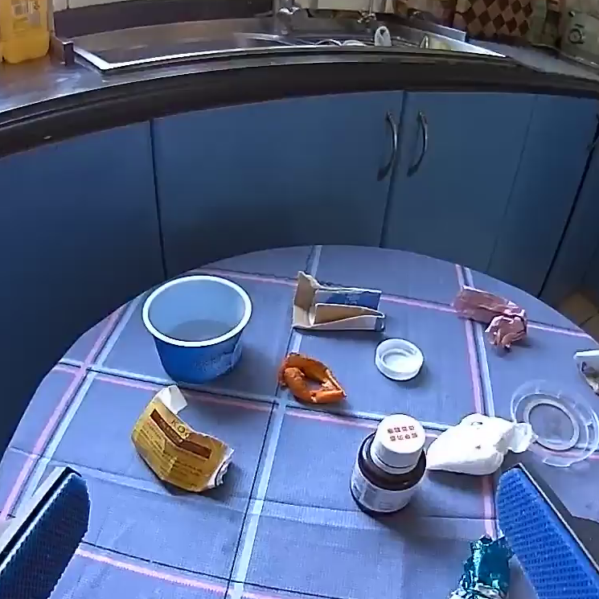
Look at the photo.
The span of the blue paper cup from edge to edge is 8 cm.
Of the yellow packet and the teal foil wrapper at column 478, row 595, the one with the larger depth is the yellow packet.
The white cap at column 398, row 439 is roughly 3 cm across.
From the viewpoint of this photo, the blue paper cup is 42 cm away.
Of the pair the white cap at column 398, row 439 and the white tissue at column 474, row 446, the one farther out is the white tissue.
